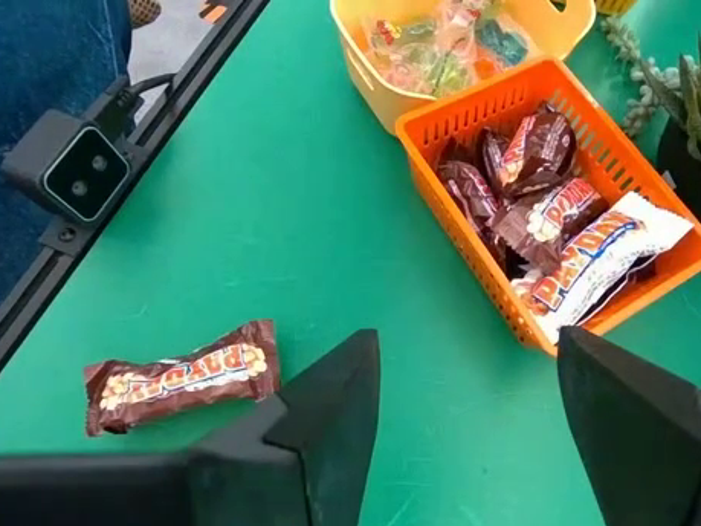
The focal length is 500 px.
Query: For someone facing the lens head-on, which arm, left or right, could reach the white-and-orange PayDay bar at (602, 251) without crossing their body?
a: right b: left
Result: b: left
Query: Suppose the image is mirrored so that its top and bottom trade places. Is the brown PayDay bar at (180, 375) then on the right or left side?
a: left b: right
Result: a: left
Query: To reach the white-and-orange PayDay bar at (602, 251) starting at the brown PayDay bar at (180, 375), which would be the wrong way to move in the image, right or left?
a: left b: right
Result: a: left
